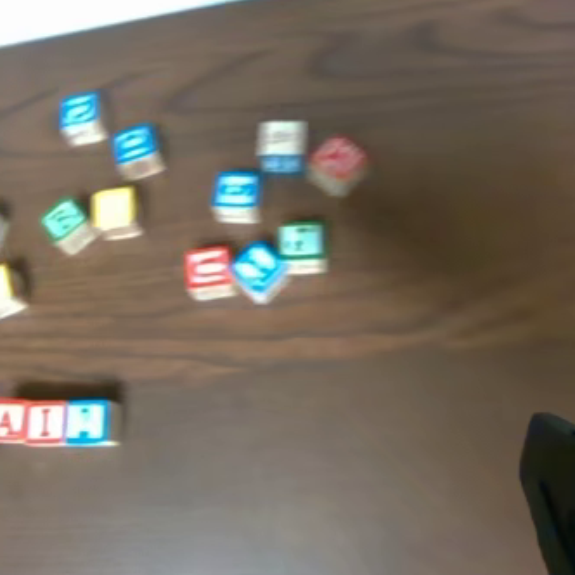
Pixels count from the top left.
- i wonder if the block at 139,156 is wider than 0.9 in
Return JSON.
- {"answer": true}
